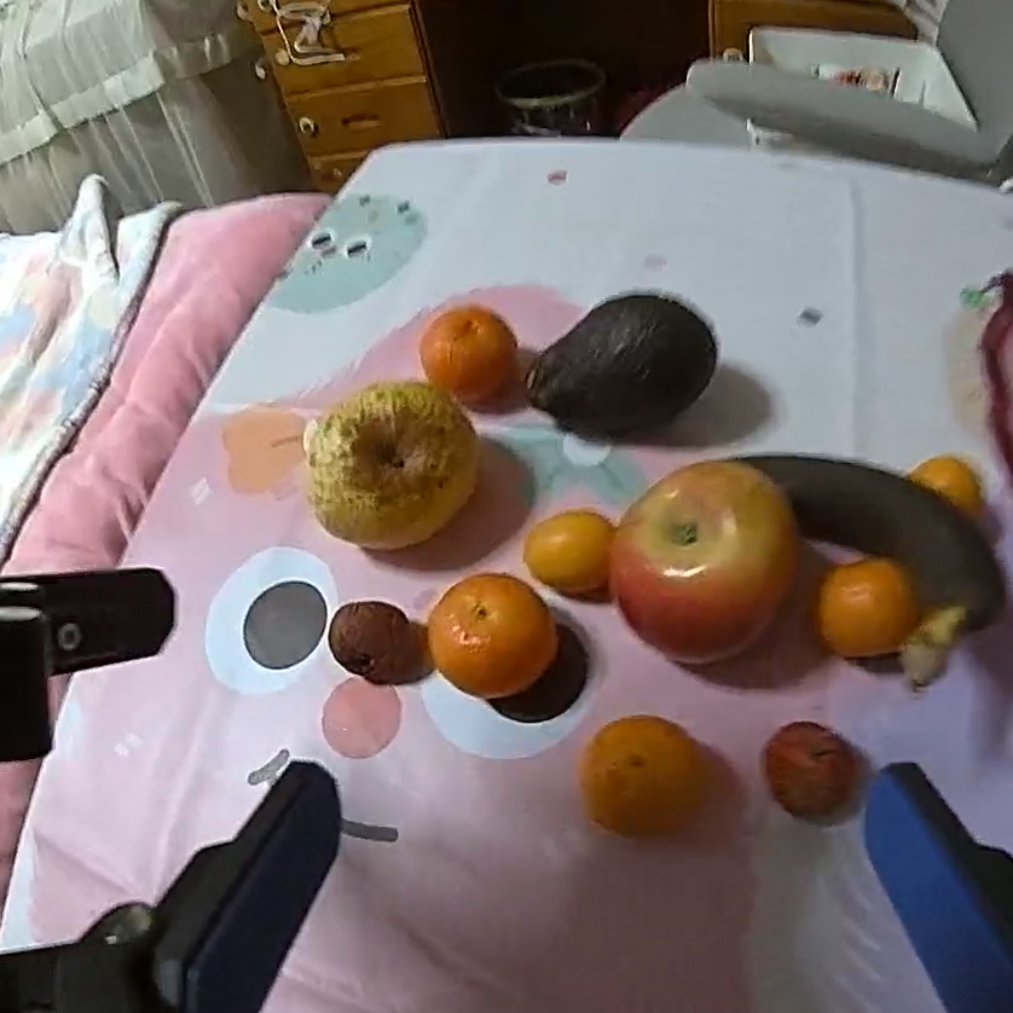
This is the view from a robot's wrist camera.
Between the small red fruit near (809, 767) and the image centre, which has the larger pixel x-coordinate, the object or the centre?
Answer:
the object
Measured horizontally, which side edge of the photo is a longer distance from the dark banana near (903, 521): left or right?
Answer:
left
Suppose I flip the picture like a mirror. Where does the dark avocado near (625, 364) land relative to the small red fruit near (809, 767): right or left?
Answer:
right
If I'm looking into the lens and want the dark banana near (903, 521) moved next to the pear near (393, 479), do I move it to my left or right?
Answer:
right
